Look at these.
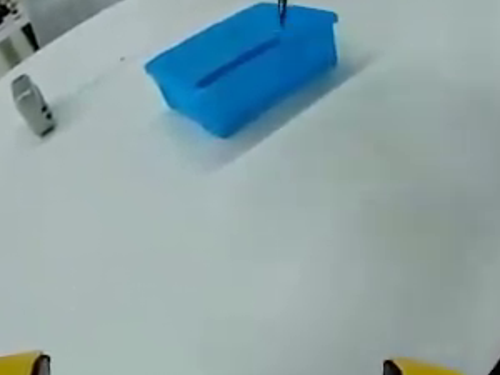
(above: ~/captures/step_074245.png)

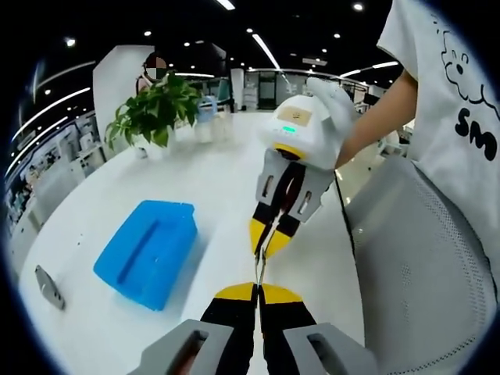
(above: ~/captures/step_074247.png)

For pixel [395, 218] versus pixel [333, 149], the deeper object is pixel [395, 218].
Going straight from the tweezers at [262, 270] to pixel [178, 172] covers 39 cm.
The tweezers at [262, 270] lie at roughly 20 cm from the camera.
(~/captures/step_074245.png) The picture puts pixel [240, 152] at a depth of 28 cm.
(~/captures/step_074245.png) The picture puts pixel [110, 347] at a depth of 19 cm.
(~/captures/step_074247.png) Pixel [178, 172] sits 45 cm from the camera.
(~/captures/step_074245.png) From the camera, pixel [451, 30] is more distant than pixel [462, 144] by 11 cm.
